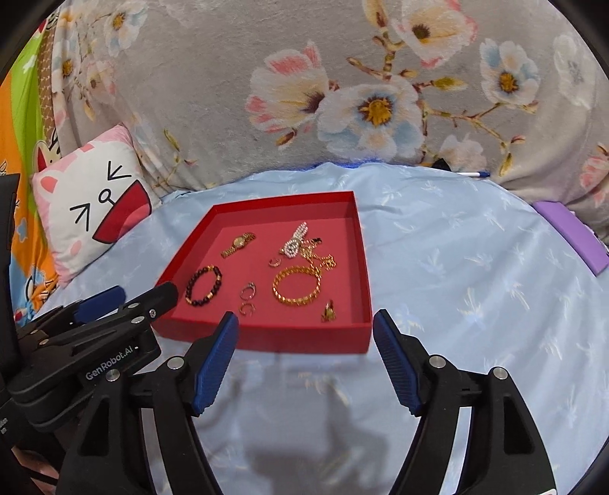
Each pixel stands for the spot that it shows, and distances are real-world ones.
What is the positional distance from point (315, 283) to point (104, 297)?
227 mm

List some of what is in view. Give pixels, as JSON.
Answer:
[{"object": "floral blanket", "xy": [228, 57]}, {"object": "purple box", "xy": [571, 232]}]

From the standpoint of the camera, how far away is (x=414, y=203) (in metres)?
0.36

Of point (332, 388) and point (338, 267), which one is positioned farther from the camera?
point (338, 267)

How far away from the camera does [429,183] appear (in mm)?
379

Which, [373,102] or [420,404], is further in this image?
[373,102]

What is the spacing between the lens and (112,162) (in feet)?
1.36

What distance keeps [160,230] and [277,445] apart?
0.45m

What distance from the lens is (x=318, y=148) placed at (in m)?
0.47

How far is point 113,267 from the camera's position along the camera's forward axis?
14.60 inches

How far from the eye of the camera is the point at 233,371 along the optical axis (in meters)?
0.20

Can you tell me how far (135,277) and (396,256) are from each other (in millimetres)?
424

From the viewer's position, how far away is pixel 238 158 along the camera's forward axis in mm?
507

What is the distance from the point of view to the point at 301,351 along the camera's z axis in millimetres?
207

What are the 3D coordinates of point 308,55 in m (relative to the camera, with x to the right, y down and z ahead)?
(0.004, -0.361, 0.309)

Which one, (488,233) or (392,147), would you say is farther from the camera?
(392,147)

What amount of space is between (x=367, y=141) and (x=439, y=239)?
26.4cm

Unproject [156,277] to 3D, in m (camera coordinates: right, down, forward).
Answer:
(-0.245, 0.035, 0.330)
